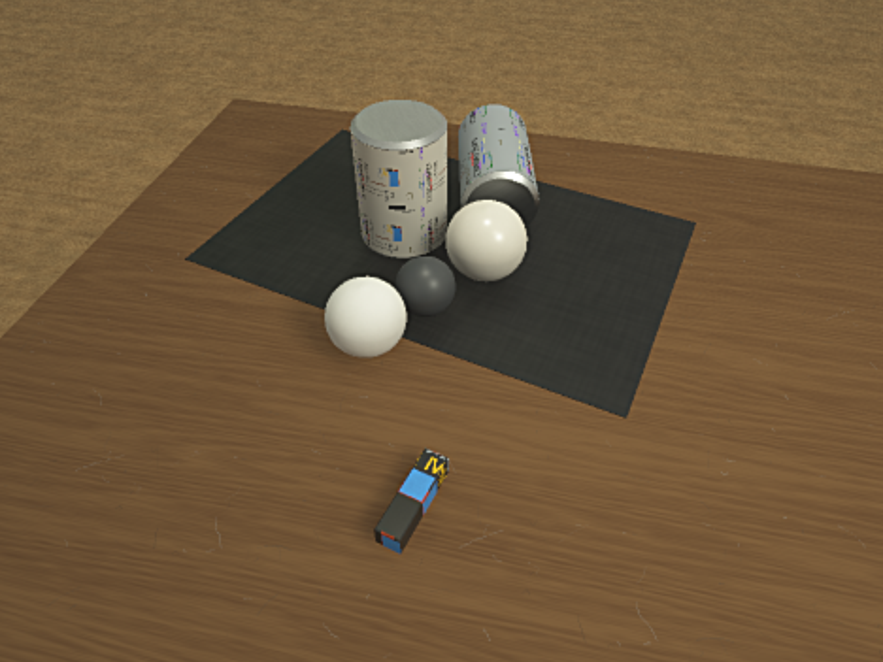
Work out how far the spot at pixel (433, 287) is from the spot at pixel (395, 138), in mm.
113
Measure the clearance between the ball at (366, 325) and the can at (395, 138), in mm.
67
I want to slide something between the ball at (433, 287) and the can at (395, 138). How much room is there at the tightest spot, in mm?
35
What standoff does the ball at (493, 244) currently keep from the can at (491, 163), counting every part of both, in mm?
12
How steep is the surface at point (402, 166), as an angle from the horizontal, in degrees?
90
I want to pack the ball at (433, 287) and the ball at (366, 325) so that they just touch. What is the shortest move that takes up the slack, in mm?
5
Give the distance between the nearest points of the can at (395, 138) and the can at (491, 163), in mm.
11
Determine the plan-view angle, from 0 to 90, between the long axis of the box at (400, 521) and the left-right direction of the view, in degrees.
63
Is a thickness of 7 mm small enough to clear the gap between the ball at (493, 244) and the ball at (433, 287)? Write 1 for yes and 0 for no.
1
